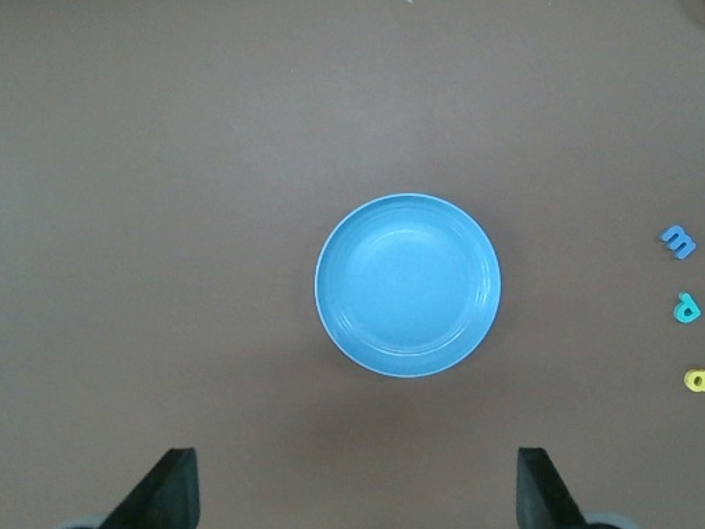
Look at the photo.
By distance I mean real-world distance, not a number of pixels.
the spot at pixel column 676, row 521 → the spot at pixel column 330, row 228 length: 53.0 cm.
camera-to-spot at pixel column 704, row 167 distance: 56.9 cm.
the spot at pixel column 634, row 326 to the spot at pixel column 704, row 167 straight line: 19.4 cm.
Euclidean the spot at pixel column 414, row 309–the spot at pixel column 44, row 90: 46.1 cm.
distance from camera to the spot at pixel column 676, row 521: 61.2 cm.
